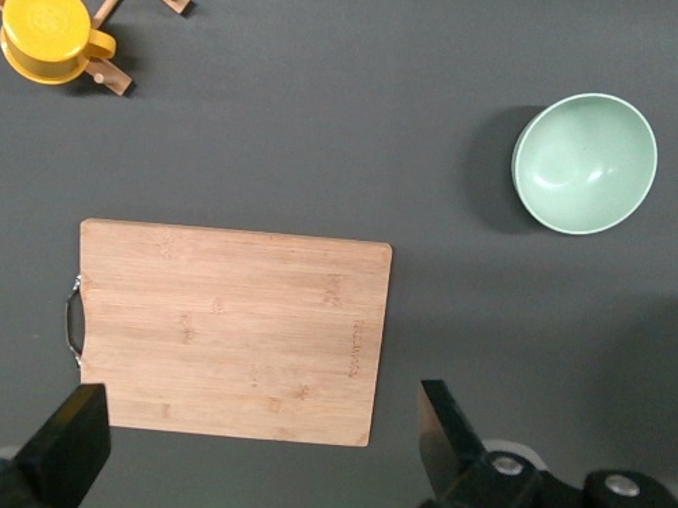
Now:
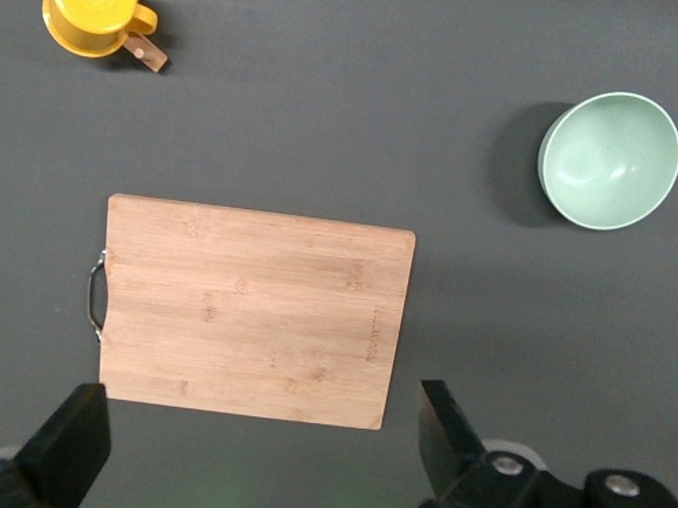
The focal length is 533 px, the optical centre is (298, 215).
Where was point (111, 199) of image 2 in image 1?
[83, 224]
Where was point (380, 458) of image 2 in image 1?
[369, 474]
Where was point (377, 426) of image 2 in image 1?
[364, 443]
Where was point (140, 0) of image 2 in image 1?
[99, 25]
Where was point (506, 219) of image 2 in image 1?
[484, 227]
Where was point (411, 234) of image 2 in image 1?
[387, 247]
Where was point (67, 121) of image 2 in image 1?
[36, 148]
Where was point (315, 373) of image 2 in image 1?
[298, 391]
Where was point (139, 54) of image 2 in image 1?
[98, 78]
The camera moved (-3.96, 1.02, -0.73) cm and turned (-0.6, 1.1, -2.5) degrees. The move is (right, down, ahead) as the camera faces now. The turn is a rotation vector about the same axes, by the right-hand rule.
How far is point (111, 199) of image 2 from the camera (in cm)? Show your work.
Same point in image 1: (83, 224)
Lens distortion: small
Without the rotation = (83, 224) rotated by (0.6, -1.1, 2.5) degrees = (71, 209)
Disparity in x = 71 - 111 = -40 px
Pixels from centre = 71 - 298 = -227 px
Depth = (focal length * move right - pixels from centre * move ahead) / disparity = (533 * (-3.96) - (-227) * (-0.73)) / (-40) = (-2110.68 - 165.71) / (-40) = -2276.39 / (-40) = 56.9 cm
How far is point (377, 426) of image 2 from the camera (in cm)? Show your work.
Same point in image 1: (364, 443)
Lens distortion: small
Without the rotation = (364, 443) rotated by (0.6, -1.1, 2.5) degrees = (344, 438)
Disparity in x = 344 - 377 = -33 px
Pixels from centre = 344 - 298 = 46 px
Depth = (focal length * move right - pixels from centre * move ahead) / disparity = (533 * (-3.96) - 46 * (-0.73)) / (-33) = (-2110.68 - (-33.58)) / (-33) = -2077.1 / (-33) = 62.9 cm
